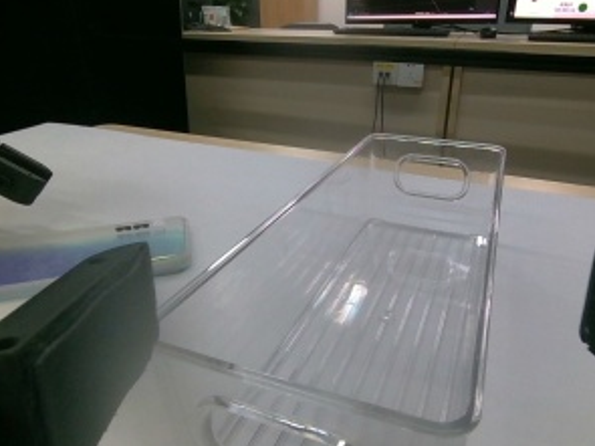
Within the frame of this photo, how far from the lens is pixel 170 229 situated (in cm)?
35.8

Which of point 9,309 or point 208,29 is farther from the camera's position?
point 208,29

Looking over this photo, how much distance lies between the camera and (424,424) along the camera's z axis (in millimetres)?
99

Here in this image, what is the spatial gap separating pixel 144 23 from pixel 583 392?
1.475 meters

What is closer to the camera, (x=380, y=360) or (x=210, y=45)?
(x=380, y=360)

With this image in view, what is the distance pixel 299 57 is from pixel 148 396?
1.515m

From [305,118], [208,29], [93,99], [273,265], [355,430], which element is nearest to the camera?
[355,430]

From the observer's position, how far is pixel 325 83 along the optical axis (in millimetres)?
1562

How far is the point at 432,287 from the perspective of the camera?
0.903ft

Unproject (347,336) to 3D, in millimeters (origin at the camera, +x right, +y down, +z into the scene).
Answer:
(28, 62, 239)

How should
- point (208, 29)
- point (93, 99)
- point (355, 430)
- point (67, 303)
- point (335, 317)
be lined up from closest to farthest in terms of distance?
1. point (67, 303)
2. point (355, 430)
3. point (335, 317)
4. point (93, 99)
5. point (208, 29)

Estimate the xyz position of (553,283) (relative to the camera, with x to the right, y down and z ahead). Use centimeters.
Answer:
(16.9, 4.0, 27.5)

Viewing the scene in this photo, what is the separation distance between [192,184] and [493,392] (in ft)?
1.112

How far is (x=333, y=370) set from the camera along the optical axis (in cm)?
21.8

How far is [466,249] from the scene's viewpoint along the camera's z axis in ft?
1.034

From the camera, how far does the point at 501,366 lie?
8.43 inches

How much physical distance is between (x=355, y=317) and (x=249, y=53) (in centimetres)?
155.4

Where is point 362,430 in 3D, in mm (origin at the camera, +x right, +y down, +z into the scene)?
(16, 53, 109)

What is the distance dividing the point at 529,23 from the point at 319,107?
2.624 feet

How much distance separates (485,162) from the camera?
30.4cm

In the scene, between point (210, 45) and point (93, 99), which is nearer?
point (93, 99)

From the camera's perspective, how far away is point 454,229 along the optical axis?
0.333 metres

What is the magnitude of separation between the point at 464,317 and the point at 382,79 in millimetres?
1347
